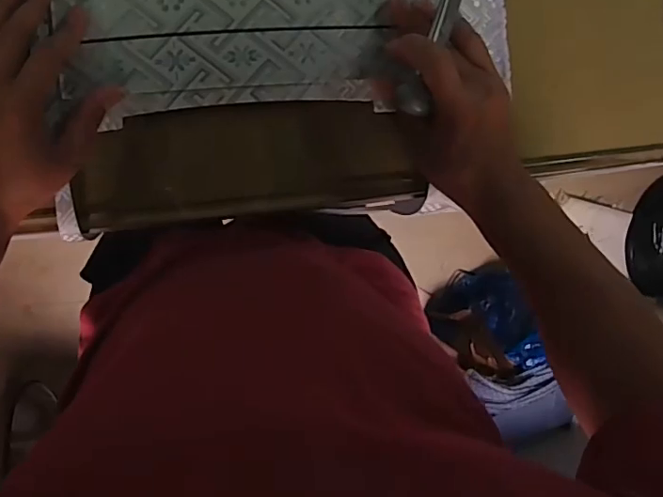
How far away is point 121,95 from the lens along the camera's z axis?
1.186 ft

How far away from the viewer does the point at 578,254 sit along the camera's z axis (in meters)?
0.367

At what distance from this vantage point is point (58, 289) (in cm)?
135.2

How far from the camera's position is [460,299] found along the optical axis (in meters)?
1.456

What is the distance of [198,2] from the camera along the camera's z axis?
1.175 feet

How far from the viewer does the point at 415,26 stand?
38.9cm

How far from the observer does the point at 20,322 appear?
123.9cm

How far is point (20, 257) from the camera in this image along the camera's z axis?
4.287ft

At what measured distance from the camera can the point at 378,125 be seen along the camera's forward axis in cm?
41.7

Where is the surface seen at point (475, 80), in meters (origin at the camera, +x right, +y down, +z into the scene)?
(0.095, -0.108, 0.357)

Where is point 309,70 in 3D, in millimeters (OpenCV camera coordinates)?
(-15, -124, 388)
